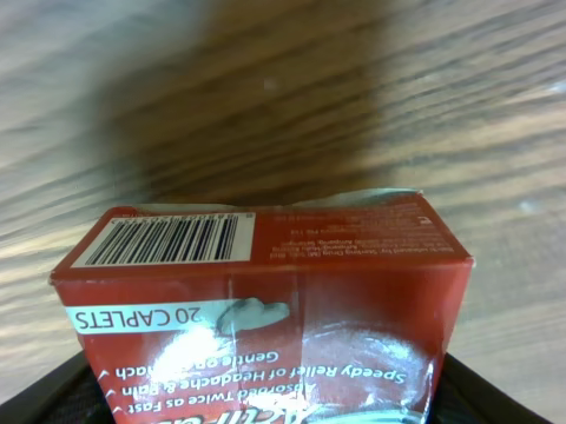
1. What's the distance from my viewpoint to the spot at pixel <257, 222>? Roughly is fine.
3 inches
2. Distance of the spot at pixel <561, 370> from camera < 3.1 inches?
no
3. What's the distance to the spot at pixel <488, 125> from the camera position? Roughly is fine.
4 inches
